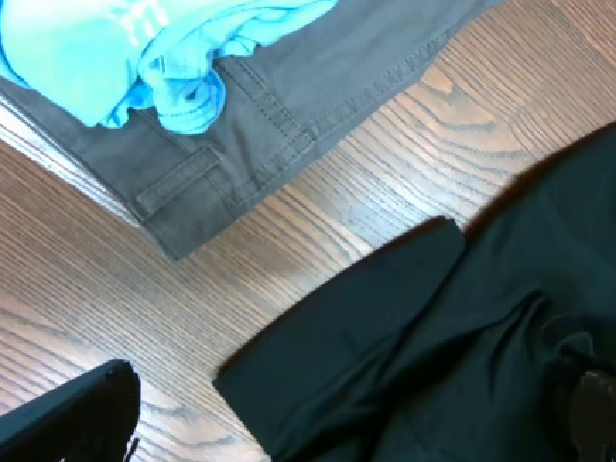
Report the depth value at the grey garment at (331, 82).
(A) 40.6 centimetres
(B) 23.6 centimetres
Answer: B
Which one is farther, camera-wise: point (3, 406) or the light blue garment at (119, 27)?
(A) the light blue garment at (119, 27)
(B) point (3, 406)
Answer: B
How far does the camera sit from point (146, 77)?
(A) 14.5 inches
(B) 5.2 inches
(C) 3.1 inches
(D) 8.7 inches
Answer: D
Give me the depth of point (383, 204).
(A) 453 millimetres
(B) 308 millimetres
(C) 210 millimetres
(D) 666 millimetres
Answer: B
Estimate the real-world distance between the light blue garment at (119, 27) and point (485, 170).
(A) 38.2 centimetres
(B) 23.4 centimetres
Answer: B
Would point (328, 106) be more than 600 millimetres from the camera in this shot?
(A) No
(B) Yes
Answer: A
